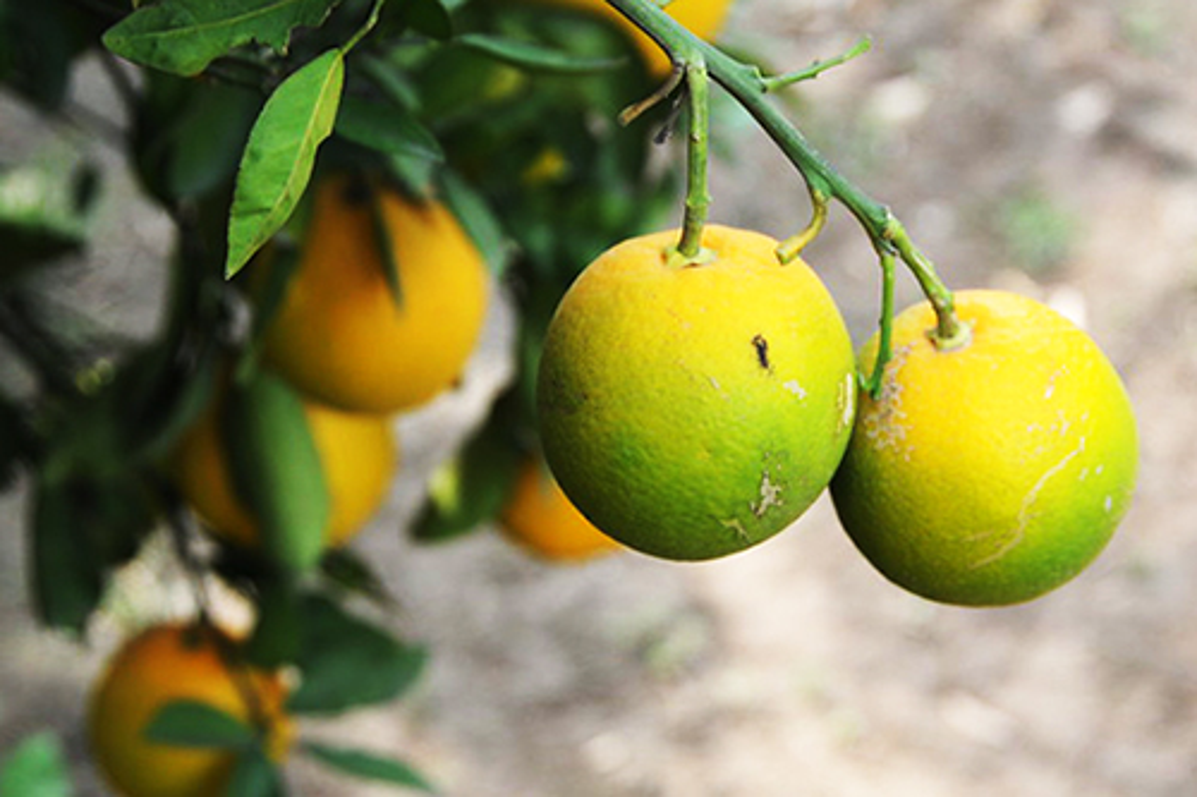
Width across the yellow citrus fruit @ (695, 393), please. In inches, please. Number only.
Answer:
2.8
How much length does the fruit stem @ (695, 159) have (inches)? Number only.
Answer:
1.8
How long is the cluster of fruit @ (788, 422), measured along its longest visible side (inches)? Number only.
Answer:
5.5
